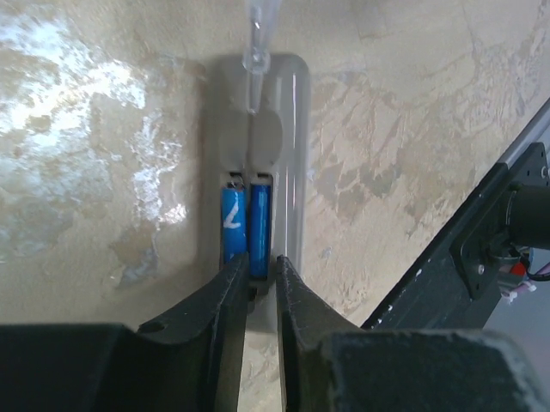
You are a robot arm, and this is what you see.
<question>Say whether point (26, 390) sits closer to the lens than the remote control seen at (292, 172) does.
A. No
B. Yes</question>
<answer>B</answer>
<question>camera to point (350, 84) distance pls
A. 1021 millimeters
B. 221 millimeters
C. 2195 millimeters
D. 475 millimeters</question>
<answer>B</answer>
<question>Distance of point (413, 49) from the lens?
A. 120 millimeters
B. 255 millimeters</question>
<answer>B</answer>
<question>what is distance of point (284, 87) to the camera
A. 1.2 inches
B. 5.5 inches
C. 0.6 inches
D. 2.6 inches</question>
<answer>B</answer>
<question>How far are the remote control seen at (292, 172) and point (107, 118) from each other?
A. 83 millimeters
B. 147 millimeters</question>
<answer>A</answer>
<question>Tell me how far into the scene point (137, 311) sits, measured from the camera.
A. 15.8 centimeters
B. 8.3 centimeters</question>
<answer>A</answer>
